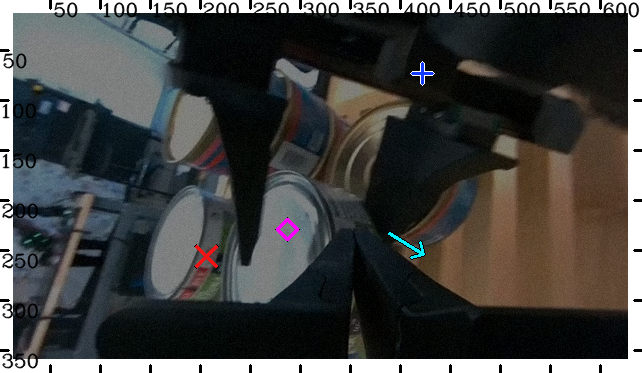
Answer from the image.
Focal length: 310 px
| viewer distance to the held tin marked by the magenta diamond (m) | 0.126 |
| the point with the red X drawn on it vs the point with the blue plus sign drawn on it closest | point with the blue plus sign drawn on it |
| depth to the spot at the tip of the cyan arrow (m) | 0.191 |
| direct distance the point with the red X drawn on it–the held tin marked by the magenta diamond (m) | 0.098 |
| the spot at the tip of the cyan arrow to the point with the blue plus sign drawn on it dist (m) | 0.130 |
